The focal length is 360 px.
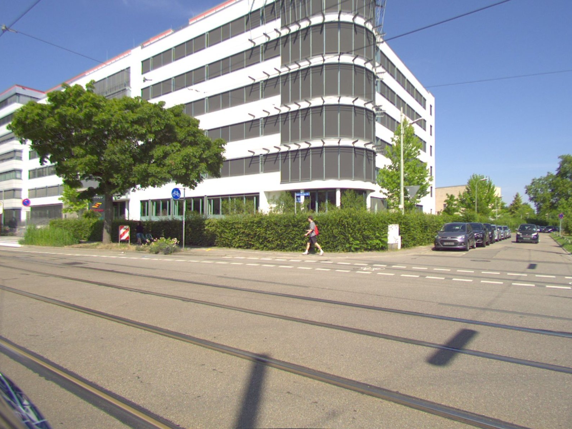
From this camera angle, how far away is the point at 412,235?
65.8 ft

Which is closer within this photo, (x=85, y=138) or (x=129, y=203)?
(x=85, y=138)

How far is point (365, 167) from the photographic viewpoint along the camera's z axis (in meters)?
27.4

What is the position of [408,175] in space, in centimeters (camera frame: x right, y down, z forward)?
(873, -271, 2509)

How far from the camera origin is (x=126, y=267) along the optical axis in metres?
12.8

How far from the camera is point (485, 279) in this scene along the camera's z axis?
9449mm

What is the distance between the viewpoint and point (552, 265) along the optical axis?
1227 cm

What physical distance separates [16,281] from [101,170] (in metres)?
12.1

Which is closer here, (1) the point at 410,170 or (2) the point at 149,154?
(2) the point at 149,154

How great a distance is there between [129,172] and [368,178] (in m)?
16.9

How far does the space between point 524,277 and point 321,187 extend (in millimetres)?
17870

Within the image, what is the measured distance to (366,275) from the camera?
34.0ft

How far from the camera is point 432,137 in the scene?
5572cm

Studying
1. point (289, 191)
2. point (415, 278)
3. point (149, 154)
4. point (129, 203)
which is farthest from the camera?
point (129, 203)

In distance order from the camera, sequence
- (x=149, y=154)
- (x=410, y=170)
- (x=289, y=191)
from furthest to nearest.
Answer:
(x=289, y=191)
(x=410, y=170)
(x=149, y=154)

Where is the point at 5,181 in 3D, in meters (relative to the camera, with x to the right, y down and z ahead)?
(-46.43, -5.26, 60.15)

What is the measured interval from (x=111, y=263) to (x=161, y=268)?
10.4 ft

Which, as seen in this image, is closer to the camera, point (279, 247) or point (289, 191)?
point (279, 247)

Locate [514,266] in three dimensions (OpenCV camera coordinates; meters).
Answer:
(7.93, 1.76, 12.18)

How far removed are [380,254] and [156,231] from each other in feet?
50.9

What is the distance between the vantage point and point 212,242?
71.7 feet

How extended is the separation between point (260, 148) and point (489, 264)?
68.8ft

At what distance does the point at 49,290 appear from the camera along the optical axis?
829 cm
